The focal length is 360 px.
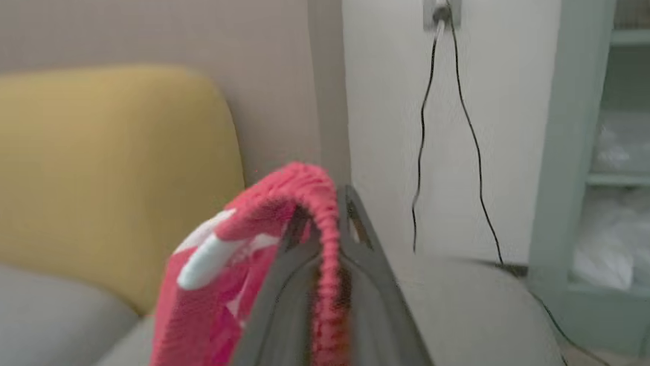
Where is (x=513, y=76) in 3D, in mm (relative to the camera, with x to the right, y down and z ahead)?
(477, -268, 897)

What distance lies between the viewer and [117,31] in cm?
82.5

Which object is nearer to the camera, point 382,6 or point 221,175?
point 221,175

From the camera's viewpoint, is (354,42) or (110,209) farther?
(354,42)

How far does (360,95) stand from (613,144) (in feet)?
1.974

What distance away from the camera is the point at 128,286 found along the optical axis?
0.659 m

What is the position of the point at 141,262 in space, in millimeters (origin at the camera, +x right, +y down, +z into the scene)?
(-322, 141, 641)

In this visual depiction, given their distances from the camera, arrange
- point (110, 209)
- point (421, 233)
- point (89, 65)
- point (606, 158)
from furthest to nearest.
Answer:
point (421, 233) > point (89, 65) > point (606, 158) > point (110, 209)

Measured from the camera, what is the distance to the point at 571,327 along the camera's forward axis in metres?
0.821

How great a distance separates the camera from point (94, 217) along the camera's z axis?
62.0 cm

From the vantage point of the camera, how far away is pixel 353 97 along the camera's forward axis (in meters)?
1.020

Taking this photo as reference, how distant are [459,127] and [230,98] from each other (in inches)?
23.78

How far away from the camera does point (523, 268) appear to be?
1.072m

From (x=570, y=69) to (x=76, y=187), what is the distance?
995 mm

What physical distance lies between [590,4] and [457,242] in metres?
0.694

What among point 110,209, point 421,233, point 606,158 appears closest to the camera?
point 110,209

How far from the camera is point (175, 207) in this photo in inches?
26.05

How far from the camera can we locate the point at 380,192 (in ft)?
3.631

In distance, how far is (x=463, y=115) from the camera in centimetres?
96.4

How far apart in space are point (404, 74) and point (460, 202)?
404 mm

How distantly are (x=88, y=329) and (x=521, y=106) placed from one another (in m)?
1.037

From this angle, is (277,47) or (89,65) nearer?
(277,47)

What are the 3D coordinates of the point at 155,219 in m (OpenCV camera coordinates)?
(-0.295, 0.064, 0.632)
